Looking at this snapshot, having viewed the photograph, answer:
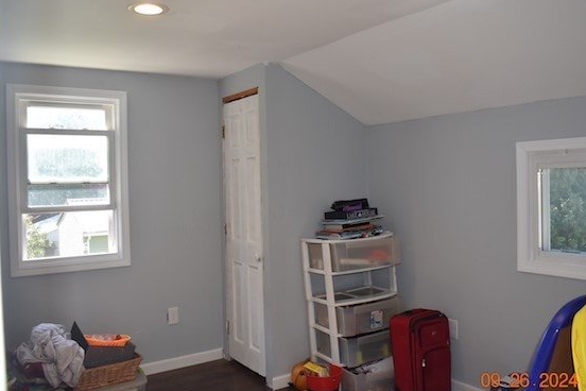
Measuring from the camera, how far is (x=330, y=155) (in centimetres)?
399

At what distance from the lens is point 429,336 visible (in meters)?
3.34

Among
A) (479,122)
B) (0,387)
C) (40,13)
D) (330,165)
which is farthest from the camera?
(330,165)

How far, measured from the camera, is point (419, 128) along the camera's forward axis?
370 centimetres

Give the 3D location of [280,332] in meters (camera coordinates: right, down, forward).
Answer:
(-0.09, 0.97, 3.75)

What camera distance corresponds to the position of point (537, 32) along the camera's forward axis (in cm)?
247

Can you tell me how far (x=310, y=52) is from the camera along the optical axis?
3473 millimetres

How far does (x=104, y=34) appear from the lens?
9.84 ft

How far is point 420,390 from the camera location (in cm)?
329

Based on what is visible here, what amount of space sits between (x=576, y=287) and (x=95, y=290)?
10.4 feet

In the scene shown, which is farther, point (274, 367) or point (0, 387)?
point (274, 367)

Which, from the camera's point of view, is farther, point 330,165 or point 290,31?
point 330,165

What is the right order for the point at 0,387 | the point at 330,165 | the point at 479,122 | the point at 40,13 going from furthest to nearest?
the point at 330,165 → the point at 479,122 → the point at 40,13 → the point at 0,387

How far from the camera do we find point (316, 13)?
2.68 m

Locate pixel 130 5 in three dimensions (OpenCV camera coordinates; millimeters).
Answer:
(-777, -904, 2511)

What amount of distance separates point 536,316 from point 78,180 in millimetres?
3220

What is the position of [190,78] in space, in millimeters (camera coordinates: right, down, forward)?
(-828, -949, 4256)

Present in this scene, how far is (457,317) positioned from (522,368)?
0.52 meters

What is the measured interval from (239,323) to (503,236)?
2128 mm

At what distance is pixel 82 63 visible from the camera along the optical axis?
145 inches

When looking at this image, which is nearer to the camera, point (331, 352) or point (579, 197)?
point (579, 197)

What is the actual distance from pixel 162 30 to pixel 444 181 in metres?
2.02

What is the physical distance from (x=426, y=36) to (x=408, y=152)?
1.11m
